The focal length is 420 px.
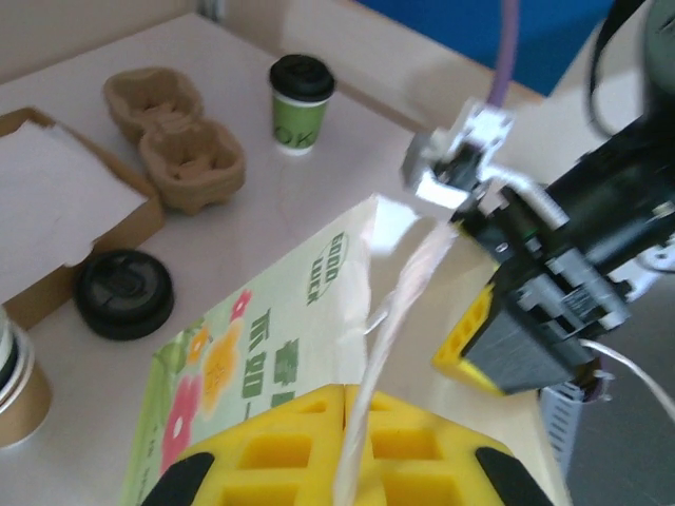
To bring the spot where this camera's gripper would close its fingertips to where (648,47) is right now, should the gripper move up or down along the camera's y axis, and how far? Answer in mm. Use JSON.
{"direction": "up", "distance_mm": 106}

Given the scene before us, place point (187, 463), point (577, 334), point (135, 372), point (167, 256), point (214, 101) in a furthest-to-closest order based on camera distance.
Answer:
1. point (214, 101)
2. point (167, 256)
3. point (135, 372)
4. point (577, 334)
5. point (187, 463)

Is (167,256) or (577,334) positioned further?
(167,256)

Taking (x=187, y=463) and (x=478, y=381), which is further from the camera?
(x=478, y=381)

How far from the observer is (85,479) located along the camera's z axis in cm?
33.9

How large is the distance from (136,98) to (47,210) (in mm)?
184

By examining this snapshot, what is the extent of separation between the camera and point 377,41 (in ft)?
2.309

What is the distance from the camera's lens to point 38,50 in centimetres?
60.9

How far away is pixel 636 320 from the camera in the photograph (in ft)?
1.856

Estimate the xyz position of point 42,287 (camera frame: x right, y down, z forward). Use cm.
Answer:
(-27.4, 3.2, 38.0)

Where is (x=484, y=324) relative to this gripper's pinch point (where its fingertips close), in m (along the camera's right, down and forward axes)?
(0.069, 0.000, 0.105)

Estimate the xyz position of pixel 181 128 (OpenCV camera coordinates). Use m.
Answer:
(-0.188, -0.150, 0.498)

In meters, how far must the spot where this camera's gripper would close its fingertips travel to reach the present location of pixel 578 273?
0.144

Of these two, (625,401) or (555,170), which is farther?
(555,170)

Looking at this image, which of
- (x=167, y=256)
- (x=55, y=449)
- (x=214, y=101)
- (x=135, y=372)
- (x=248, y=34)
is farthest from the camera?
(x=248, y=34)

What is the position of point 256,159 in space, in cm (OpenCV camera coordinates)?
(-11.7, -13.3, 59.5)

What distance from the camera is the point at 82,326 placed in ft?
1.345

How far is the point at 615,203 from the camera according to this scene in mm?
199

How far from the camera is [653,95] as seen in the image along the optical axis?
0.151 meters

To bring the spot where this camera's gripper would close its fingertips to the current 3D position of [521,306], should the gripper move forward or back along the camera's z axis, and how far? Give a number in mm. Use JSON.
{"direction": "forward", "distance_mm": 101}

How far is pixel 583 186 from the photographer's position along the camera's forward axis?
0.690ft

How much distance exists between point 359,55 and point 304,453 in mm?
772

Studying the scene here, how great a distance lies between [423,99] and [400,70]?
0.064 metres

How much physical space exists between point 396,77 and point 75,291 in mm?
597

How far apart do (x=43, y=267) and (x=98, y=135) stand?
233mm

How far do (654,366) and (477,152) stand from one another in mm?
515

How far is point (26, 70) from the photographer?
611 millimetres
